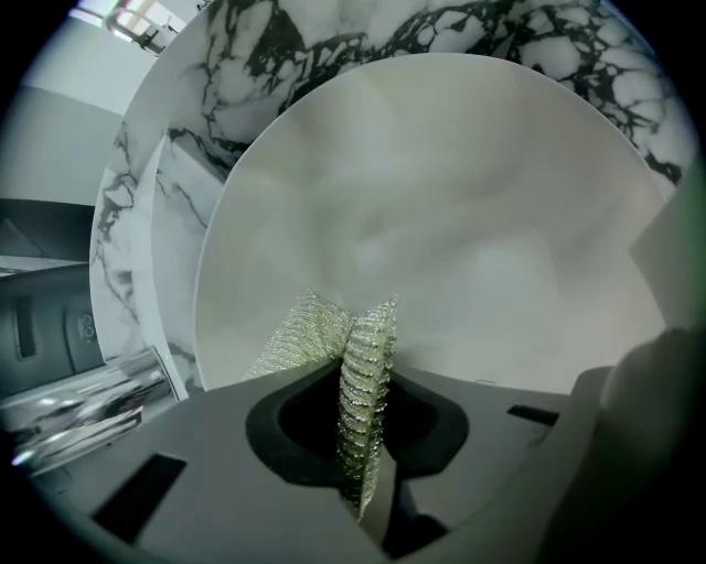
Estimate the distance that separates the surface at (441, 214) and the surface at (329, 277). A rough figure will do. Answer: 111 millimeters
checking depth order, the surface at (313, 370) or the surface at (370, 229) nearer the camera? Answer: the surface at (313, 370)
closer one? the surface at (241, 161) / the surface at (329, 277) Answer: the surface at (241, 161)
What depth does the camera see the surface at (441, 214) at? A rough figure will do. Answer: 124 millimeters
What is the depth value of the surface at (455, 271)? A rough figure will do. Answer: 123 millimeters
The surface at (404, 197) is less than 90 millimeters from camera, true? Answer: no
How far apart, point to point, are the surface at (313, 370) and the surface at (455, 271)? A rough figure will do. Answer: 125 millimeters
